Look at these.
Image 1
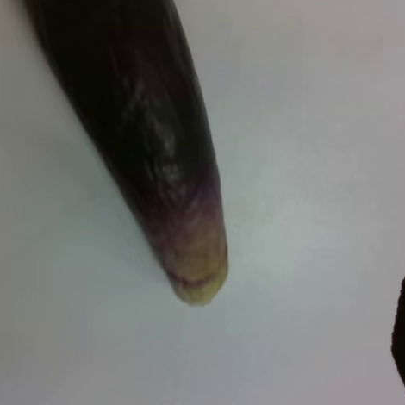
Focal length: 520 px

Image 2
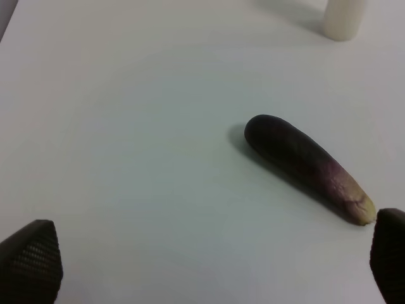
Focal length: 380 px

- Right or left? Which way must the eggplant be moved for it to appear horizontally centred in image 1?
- right
